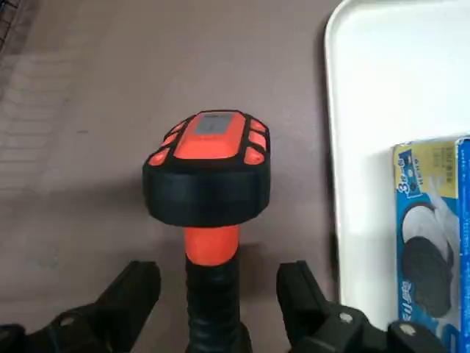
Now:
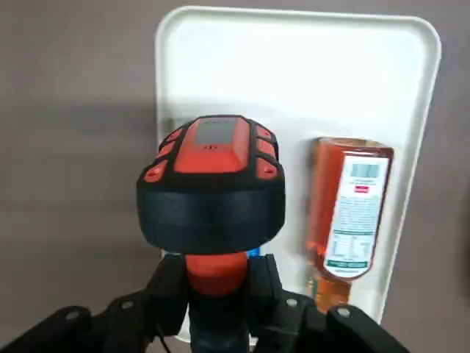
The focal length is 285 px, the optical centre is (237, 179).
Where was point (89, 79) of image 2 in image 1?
[229, 101]
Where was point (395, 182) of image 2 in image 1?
out of view
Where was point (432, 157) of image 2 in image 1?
out of view
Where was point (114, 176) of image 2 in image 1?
[262, 228]
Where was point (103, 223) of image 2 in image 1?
[246, 298]
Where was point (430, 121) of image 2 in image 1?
out of view
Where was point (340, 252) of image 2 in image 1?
out of view
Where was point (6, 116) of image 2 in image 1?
[122, 163]
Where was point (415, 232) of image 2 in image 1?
out of view
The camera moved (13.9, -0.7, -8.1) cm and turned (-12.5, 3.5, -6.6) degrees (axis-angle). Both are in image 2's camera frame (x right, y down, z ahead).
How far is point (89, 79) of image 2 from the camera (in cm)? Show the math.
Same point in image 1: (229, 101)
Lens distortion: small
Corrected for the turn = (229, 101) rotated by (12.5, -3.5, 6.6) degrees = (224, 27)
Shift in x = 224 - 89 = 135 px
Pixels from centre = 224 - 237 = -13 px
Depth = (focal length · move right - pixels from centre · move ahead) / shift = (285 · 13.9 - (-13) · (-8.1)) / 135 = (3961.5 - 105.3) / 135 = 3856.2 / 135 = 28.6 cm
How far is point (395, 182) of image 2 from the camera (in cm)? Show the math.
Same point in image 1: out of view, so can't triangulate
Depth by eye ≈ 30.4 cm
